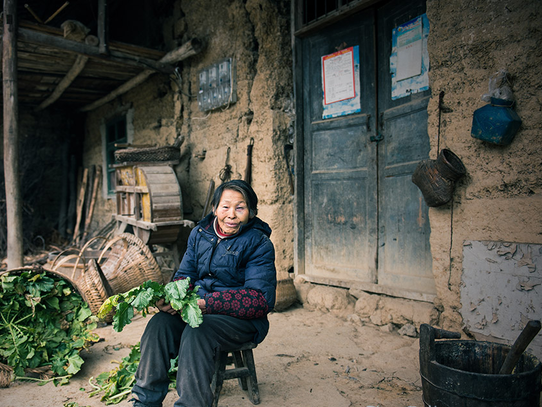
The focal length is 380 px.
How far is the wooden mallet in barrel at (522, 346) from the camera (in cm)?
158.8
